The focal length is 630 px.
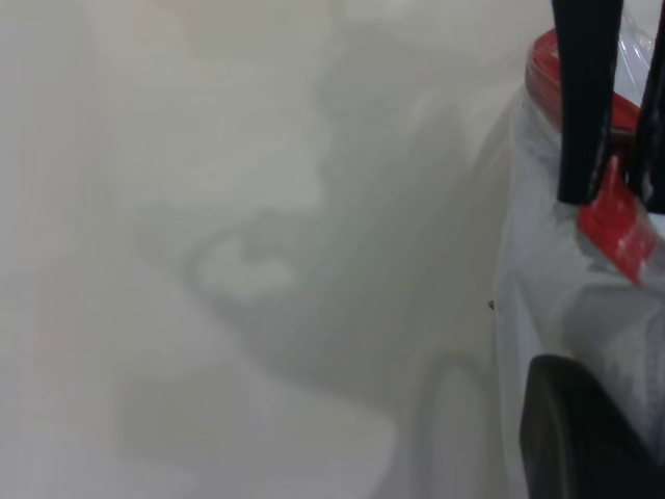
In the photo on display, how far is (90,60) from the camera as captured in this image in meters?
0.306

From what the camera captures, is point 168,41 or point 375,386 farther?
point 168,41

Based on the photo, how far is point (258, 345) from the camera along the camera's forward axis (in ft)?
0.808

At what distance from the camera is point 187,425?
23.2 cm

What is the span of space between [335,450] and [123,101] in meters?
0.185

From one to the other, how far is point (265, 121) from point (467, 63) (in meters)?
0.103

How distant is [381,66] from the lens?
0.309m

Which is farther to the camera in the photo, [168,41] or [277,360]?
[168,41]

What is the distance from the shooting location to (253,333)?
9.79 inches

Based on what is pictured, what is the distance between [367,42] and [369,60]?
0.012 metres

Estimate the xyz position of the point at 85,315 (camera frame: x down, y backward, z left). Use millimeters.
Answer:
(23, -252, 100)

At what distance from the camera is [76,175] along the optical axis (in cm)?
27.9

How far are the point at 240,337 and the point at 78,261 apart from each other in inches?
2.98

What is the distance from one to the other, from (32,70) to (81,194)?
75mm

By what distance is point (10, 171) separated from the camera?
0.917 feet

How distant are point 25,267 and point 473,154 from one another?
0.647 ft

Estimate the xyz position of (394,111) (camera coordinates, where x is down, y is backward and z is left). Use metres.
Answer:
(-0.068, -0.296, -0.025)

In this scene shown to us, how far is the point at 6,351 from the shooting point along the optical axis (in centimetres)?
24.4

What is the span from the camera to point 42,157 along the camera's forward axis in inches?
11.13

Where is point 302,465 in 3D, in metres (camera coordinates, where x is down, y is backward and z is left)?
(0.073, -0.224, 0.013)
